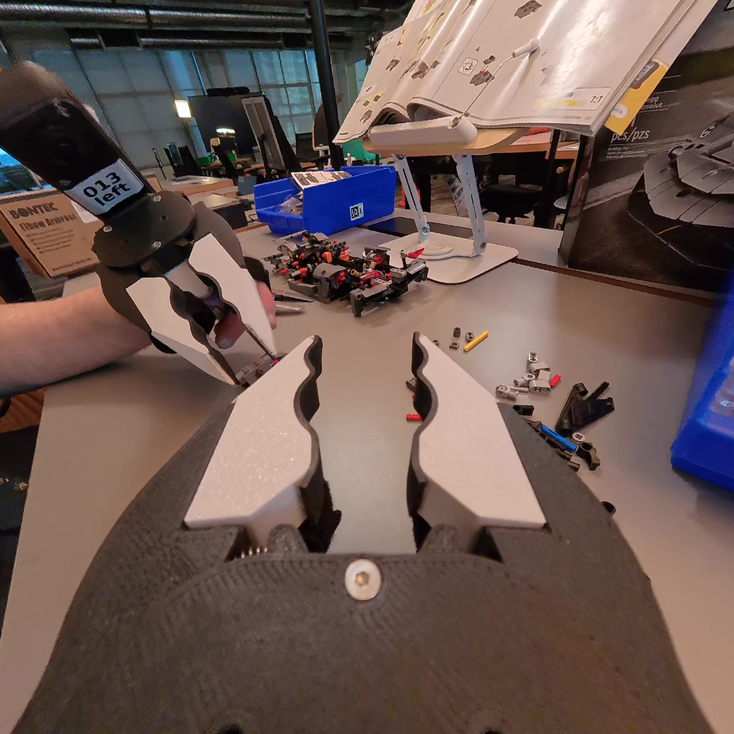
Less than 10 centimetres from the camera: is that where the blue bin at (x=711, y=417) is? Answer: No
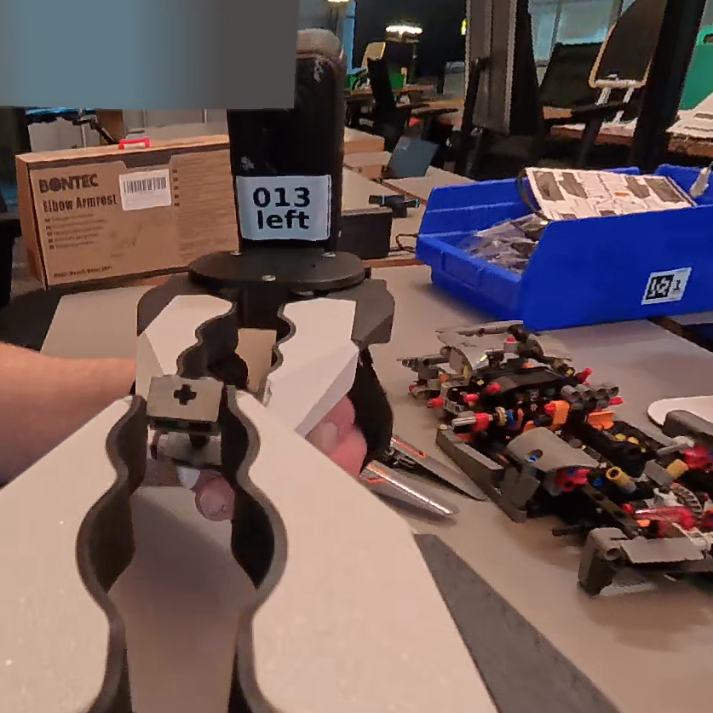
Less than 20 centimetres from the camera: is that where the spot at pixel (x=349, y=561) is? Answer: Yes
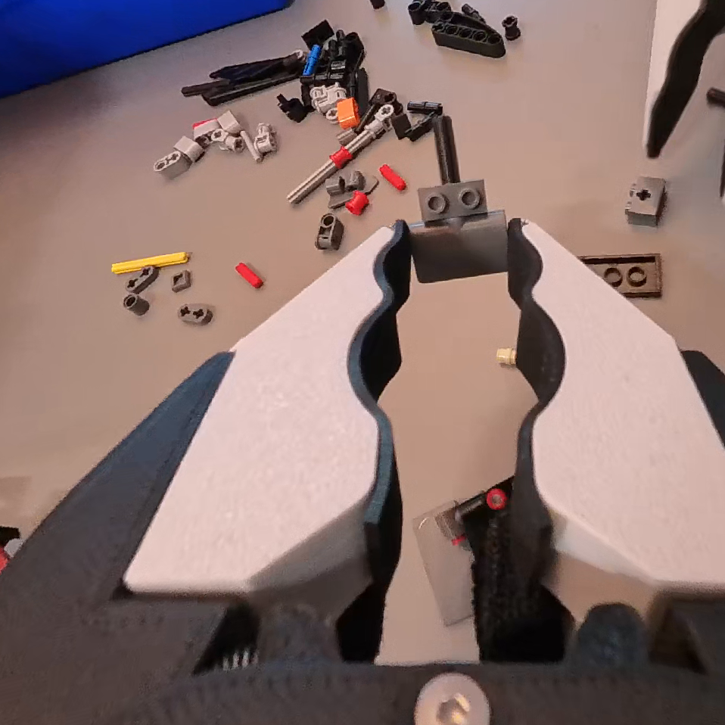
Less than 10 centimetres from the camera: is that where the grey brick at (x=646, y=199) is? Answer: No
